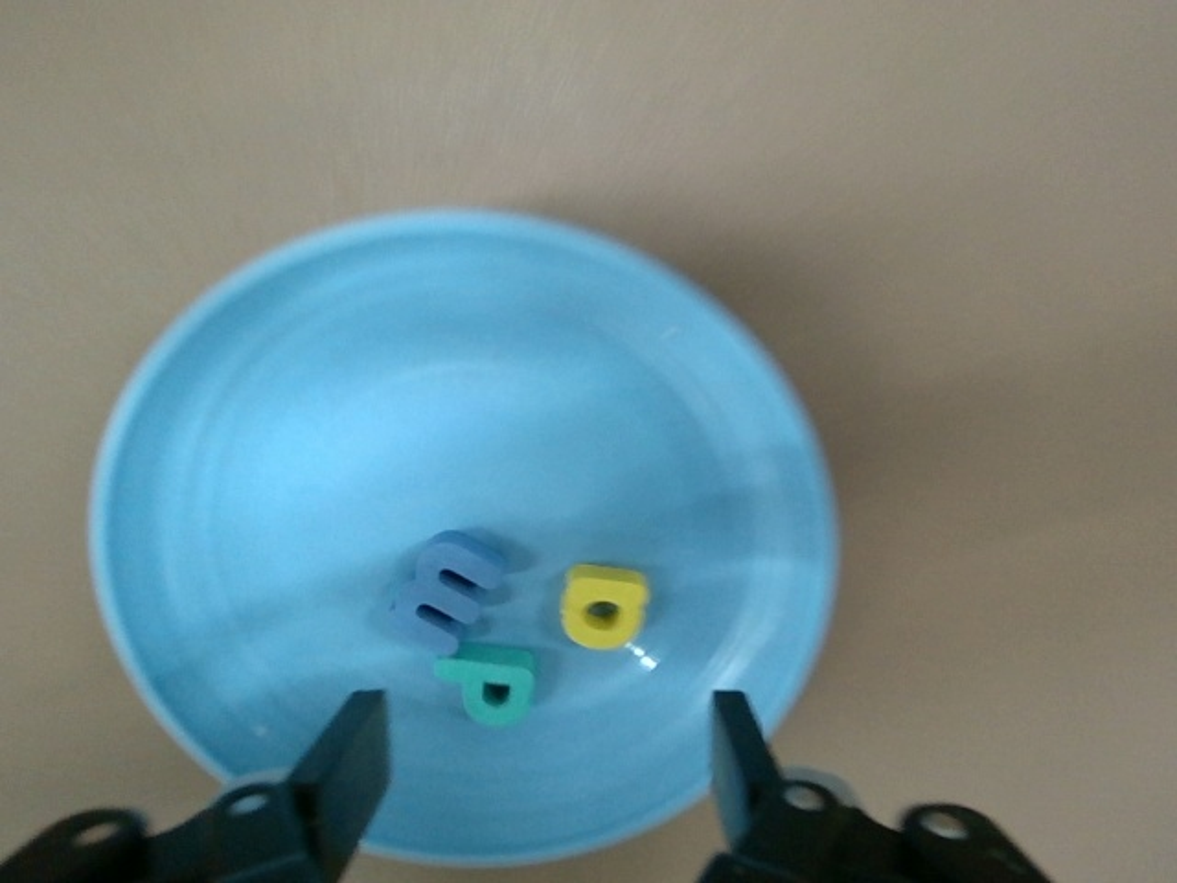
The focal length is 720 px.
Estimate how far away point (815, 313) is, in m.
0.199
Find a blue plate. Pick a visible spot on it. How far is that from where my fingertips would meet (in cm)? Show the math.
Where the fingertips would meet: at (549, 719), depth ≈ 16.4 cm
Blue plate: at (370, 424), depth ≈ 19.6 cm
Ahead = object depth - fingertip depth = 19.6 - 16.4 = 3.2 cm
Right of the fingertips ≈ -5.1 cm
Down from the fingertips ≈ -6.9 cm
Straight-line distance = sqrt(ahead^2 + right^2 + down^2) = sqrt(3.2^2 + (-5.1)^2 + (-6.9)^2) = 9.2 cm
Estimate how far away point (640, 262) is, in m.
0.167
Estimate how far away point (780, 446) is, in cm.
19.0
